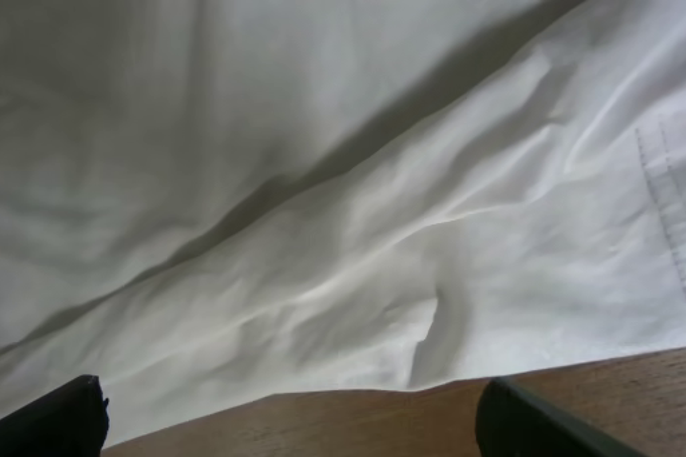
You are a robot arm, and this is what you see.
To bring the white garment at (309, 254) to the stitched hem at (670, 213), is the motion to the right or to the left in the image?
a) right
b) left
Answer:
a
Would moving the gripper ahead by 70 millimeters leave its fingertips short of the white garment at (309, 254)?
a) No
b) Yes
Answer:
b
